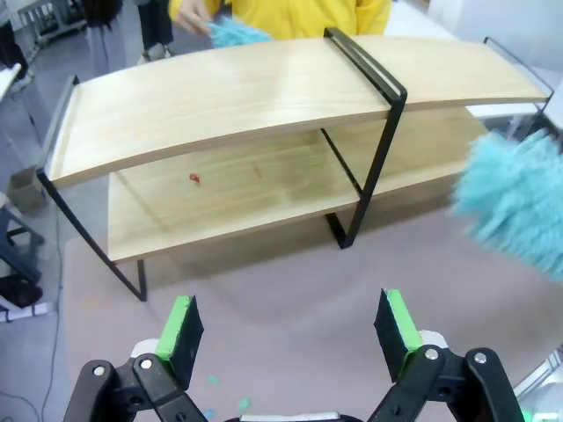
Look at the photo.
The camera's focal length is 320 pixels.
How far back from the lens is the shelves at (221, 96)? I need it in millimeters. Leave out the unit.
349
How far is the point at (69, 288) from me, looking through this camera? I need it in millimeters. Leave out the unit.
552
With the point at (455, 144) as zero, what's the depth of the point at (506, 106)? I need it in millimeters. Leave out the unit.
399
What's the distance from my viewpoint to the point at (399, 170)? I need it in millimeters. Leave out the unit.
535
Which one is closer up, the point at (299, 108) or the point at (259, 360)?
point at (299, 108)
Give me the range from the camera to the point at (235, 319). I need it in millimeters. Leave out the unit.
542
